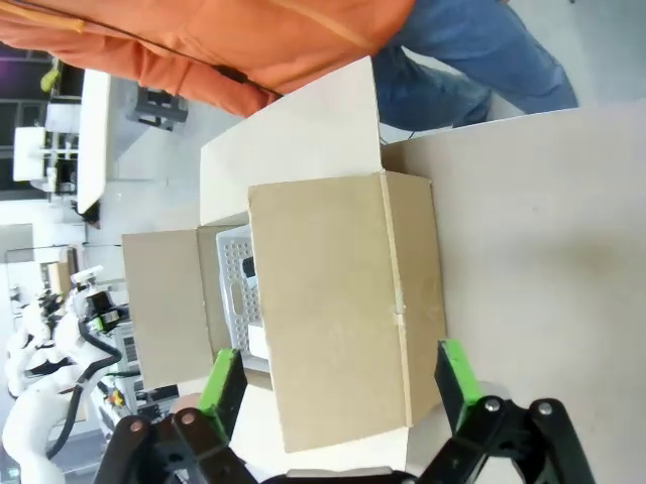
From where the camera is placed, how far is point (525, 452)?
0.282 ft

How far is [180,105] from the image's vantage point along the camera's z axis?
1.832 metres

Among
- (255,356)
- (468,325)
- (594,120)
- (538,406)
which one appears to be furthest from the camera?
(255,356)

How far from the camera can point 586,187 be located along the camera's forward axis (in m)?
0.261

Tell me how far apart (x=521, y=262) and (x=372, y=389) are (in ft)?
0.572

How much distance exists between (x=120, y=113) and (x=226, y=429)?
2655 millimetres

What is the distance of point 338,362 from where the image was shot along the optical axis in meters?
0.291

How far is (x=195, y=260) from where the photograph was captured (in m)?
0.528

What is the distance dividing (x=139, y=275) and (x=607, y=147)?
0.588 m

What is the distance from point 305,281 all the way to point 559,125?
264 millimetres

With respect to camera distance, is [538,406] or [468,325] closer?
[538,406]

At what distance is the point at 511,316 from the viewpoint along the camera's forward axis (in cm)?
30.8

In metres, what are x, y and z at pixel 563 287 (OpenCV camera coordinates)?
(0.216, 0.034, 0.280)

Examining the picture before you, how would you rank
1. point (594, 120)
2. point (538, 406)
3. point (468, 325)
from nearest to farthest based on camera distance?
point (538, 406)
point (594, 120)
point (468, 325)

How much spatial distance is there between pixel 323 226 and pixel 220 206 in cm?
21.2

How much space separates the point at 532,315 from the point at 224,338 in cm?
39.8

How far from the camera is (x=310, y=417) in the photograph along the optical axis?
0.942 feet

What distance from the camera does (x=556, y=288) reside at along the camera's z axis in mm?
284

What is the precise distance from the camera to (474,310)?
12.84 inches

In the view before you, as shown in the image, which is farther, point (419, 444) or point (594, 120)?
point (419, 444)

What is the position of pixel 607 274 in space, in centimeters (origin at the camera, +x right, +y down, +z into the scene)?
(25.3, 2.2, 25.8)

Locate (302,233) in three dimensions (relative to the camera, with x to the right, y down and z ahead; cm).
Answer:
(-1.7, -1.3, 28.9)
